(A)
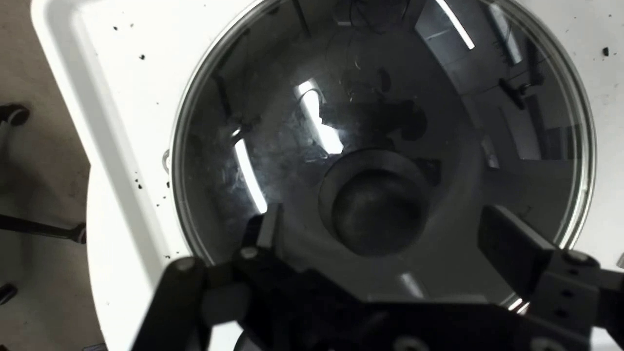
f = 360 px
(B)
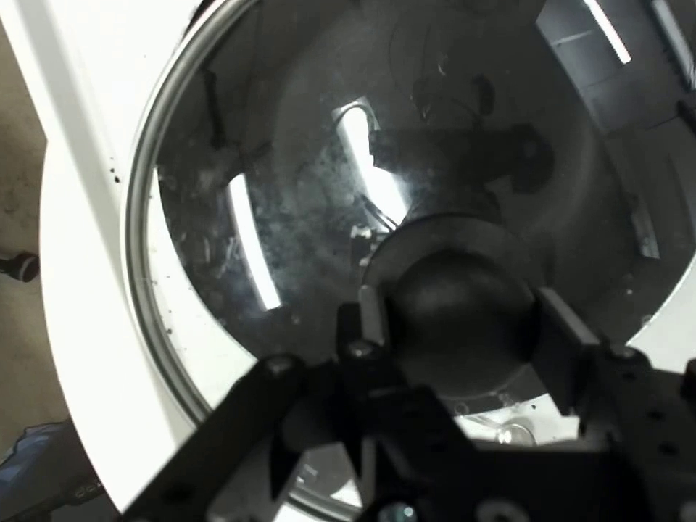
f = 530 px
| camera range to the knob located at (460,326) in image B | 15.7 cm |
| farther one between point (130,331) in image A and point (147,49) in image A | Point (130,331) in image A |
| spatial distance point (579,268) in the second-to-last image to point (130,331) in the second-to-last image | 45.5 cm |
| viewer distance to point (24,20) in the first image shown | 111.1 cm |
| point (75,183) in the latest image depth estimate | 37.6 cm |
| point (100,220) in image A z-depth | 38.8 cm |
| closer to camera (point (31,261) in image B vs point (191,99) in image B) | Point (191,99) in image B |
